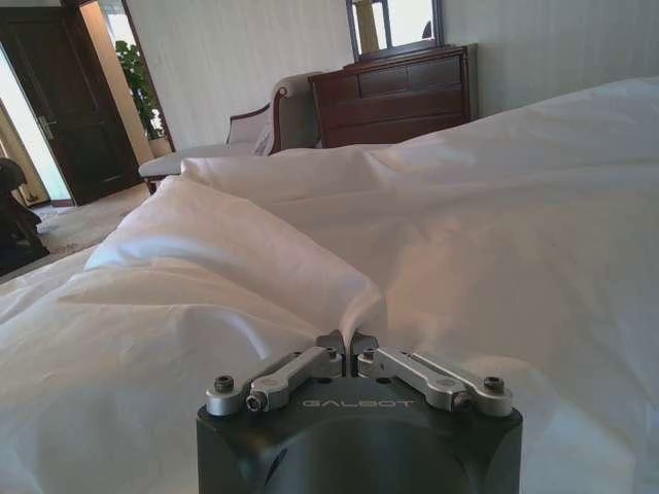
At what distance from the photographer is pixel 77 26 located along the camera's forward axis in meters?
4.326

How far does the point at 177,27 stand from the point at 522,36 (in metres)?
3.039

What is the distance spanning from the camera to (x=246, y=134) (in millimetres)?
3853

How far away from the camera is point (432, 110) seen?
272.3 cm

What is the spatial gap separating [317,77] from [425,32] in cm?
85.5

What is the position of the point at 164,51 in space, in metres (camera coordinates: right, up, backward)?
(-1.612, 1.985, -4.011)

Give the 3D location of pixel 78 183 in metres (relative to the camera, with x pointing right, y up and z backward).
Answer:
(-2.735, 0.731, -4.441)

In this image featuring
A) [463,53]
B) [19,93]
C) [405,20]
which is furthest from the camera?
[19,93]

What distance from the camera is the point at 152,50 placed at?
4.062m

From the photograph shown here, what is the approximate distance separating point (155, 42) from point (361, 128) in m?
2.500

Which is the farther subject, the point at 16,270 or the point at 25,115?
the point at 25,115

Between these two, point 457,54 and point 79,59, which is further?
point 79,59

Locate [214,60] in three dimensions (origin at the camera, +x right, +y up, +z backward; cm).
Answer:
(-104.5, 179.8, -379.9)

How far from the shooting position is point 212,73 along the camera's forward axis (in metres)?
3.882

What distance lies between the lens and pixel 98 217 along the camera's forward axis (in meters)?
3.908

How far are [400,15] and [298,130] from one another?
3.670 feet

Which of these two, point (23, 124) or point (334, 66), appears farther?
point (23, 124)

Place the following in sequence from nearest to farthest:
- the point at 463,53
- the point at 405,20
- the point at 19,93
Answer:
1. the point at 463,53
2. the point at 405,20
3. the point at 19,93

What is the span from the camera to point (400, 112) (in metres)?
2.827

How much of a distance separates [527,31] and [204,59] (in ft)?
9.182

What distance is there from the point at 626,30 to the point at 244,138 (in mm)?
2994

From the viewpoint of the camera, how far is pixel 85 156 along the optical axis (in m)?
4.489

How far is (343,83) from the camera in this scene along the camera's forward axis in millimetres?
2910
